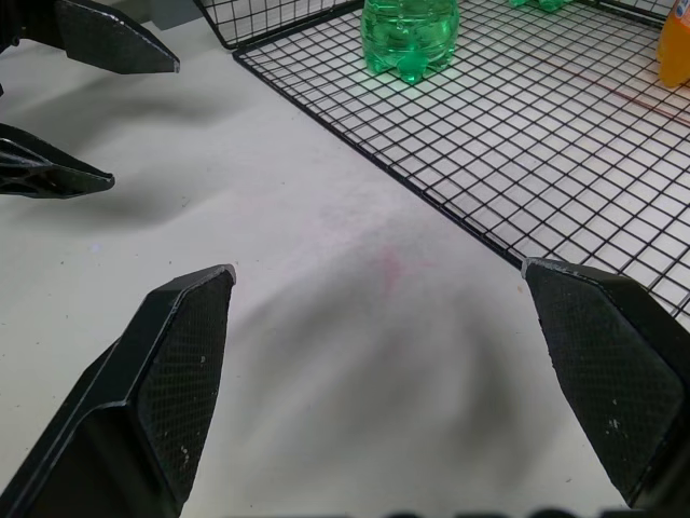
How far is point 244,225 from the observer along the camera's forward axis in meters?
0.199

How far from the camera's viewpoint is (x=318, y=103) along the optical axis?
0.264 meters

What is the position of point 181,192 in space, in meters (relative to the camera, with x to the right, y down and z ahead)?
(-0.080, -0.033, 0.213)

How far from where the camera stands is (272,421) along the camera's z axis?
0.461ft

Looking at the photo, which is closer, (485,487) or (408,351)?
(485,487)

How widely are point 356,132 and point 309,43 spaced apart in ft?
0.372

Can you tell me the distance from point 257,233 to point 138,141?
0.102 meters

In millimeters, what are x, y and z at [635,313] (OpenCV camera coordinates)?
(48, 9, 68)

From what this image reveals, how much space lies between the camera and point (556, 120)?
0.247 meters

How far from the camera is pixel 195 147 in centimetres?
23.6

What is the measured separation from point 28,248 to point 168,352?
0.169 metres

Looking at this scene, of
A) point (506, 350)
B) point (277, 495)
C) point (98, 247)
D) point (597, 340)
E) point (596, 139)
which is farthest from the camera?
point (596, 139)

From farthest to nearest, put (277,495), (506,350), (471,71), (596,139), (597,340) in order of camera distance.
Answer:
(471,71) → (596,139) → (506,350) → (277,495) → (597,340)

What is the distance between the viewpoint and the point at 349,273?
18.1cm

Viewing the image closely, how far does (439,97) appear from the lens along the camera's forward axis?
265mm

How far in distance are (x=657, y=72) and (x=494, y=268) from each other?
208 mm

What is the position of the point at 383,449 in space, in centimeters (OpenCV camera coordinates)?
(1.4, 6.2, 13.6)

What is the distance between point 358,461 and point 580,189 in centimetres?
16.9

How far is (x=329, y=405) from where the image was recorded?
14.4cm

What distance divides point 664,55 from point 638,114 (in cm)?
4.1

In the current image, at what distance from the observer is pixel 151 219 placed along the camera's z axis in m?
0.201

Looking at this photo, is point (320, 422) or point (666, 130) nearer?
point (320, 422)

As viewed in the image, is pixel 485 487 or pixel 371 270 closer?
pixel 485 487
